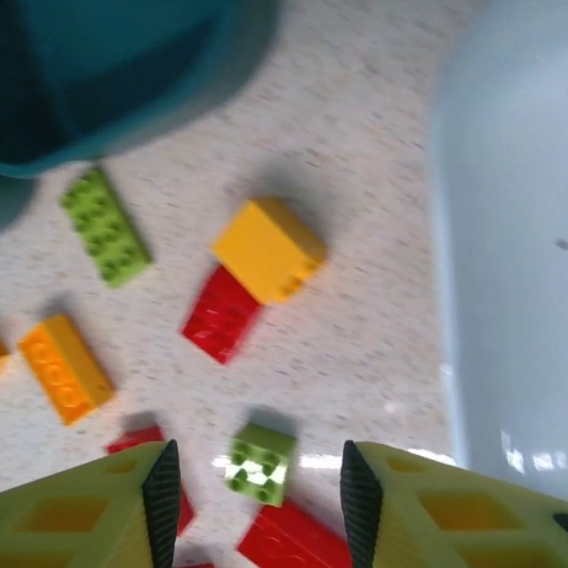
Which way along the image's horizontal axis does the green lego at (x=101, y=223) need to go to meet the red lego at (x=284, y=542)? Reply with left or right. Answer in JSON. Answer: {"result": "right"}
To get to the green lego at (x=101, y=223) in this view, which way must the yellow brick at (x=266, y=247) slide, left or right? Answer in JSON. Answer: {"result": "left"}
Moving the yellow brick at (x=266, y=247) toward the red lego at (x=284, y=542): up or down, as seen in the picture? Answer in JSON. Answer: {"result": "down"}
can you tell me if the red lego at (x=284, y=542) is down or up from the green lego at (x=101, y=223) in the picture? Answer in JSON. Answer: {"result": "down"}
